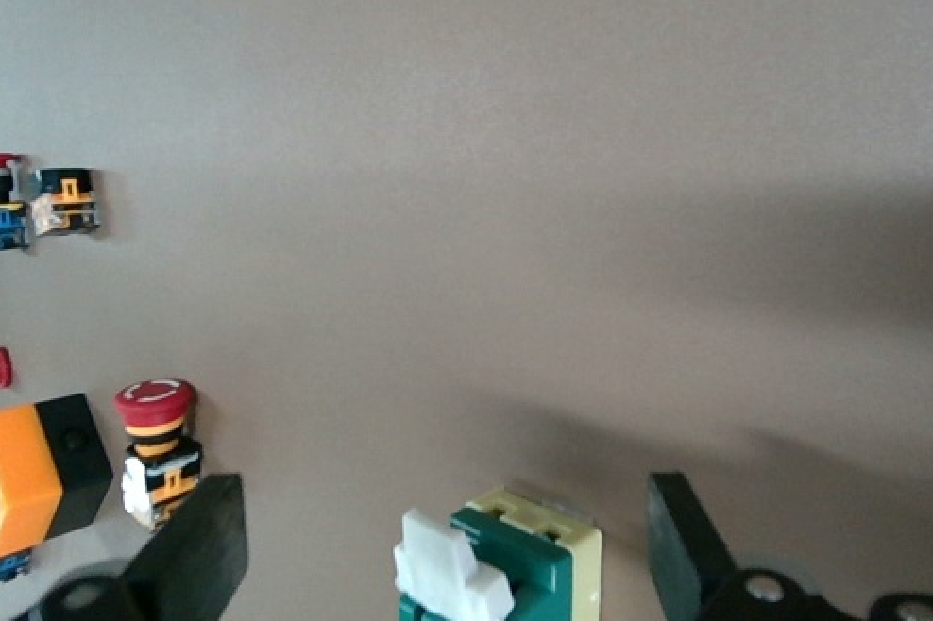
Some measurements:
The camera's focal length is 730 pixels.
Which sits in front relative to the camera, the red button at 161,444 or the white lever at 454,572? The white lever
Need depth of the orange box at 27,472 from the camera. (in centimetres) 47.0 cm
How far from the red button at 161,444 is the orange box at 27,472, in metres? 0.151 m
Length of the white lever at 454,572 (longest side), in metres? 0.038 m
